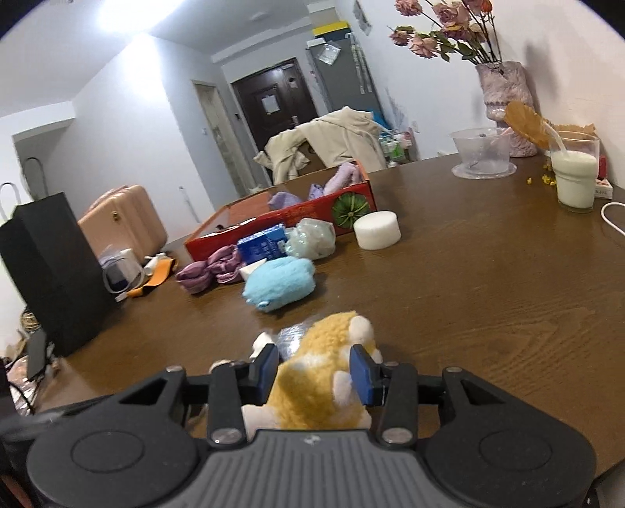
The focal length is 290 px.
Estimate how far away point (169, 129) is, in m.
2.419
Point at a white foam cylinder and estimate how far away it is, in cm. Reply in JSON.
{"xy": [377, 229], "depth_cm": 35.8}
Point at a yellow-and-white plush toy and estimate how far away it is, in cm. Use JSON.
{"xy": [316, 379], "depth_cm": 13.6}
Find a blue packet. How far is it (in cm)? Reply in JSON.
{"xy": [262, 244], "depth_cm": 41.1}
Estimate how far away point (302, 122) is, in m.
4.274
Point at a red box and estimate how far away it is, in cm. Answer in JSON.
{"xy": [281, 219], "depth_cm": 43.6}
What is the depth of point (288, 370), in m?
0.144
